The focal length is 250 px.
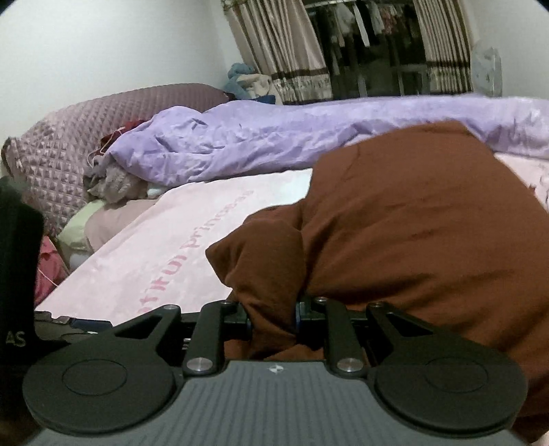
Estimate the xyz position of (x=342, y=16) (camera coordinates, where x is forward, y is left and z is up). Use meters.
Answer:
(2.146, -0.782, 2.461)

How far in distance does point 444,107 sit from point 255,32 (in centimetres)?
237.8

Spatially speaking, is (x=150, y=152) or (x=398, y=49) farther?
(x=398, y=49)

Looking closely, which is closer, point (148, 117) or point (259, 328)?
point (259, 328)

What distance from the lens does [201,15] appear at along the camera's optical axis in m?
1.950

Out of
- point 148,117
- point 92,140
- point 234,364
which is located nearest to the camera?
point 234,364

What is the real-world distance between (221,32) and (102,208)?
2580 millimetres

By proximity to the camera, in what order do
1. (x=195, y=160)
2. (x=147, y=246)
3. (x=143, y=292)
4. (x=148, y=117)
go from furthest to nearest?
(x=148, y=117), (x=195, y=160), (x=147, y=246), (x=143, y=292)

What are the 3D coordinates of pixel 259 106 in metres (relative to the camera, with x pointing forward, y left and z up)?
(1.621, 0.102, 0.833)

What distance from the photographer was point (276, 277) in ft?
0.366

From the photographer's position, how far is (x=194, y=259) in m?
0.340

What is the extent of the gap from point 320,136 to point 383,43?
292.6 centimetres

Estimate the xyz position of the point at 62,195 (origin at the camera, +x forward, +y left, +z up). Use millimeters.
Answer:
(813, 904, 142)

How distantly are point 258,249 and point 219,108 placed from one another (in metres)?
1.566

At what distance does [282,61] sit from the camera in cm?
208.5

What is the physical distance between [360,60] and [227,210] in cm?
335.3

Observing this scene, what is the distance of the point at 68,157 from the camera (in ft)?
2.725

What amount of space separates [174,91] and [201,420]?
1.927 m

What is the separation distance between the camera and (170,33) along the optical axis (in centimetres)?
163.8

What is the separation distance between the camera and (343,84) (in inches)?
117.92

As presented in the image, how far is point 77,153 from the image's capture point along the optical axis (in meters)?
0.867

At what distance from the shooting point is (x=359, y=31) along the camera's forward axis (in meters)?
2.194

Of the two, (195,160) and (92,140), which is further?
(92,140)
